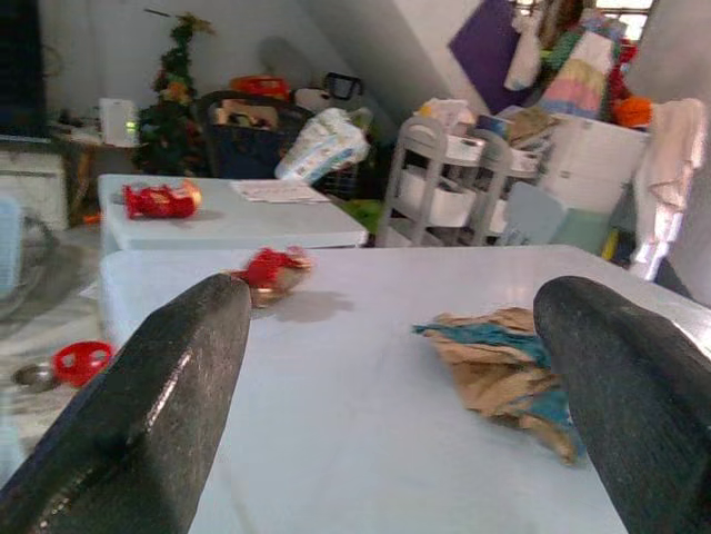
Q: What's the camera's distance to the spot at (x=394, y=426)? Answer in centimetres.
A: 29.6 centimetres
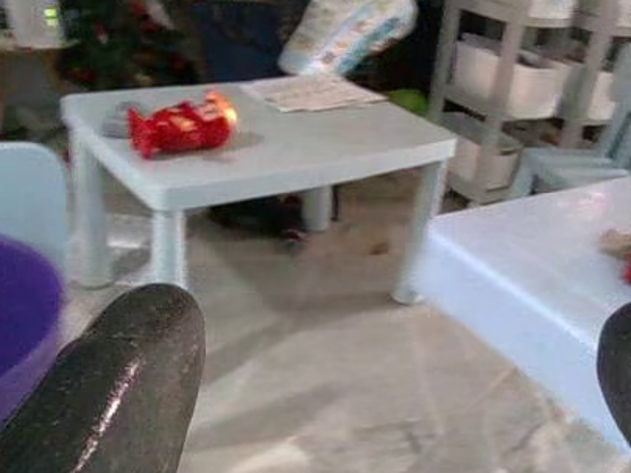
Q: What's the camera's distance to the spot at (x=41, y=263)? Answer in centimetres.
A: 58.7 centimetres
